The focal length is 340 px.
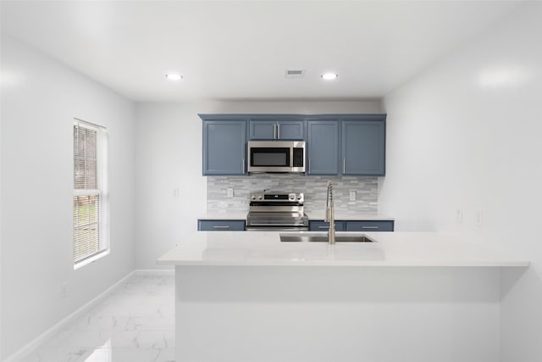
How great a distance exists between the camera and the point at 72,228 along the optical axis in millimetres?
3186

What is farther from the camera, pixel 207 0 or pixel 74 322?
pixel 74 322

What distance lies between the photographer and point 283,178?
15.1 ft

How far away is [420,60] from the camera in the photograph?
2963mm

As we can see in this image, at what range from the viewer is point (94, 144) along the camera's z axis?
149 inches

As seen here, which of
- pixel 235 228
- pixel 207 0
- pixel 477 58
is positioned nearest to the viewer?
pixel 207 0

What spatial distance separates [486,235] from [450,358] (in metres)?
0.82

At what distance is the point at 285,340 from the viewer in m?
2.18

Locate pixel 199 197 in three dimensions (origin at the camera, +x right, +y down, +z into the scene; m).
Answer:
(-0.97, 0.22, 4.62)

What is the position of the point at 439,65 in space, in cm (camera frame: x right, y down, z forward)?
(144, -99, 292)

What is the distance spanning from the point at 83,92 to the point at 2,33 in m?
1.03

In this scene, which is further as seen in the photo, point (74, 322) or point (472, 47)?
point (74, 322)

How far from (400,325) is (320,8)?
6.66 ft

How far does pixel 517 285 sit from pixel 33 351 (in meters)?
3.40

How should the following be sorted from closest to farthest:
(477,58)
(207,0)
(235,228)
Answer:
(207,0)
(477,58)
(235,228)

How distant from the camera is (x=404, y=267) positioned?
7.15ft

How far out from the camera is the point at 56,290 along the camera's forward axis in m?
2.93

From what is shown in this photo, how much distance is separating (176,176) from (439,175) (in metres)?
3.23

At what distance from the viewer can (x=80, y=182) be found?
348 centimetres

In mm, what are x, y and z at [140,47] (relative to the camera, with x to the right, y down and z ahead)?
(-1023, -1046, 2664)

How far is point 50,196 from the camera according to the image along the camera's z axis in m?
2.86

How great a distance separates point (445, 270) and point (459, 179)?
773 mm

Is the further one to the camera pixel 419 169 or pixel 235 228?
pixel 235 228
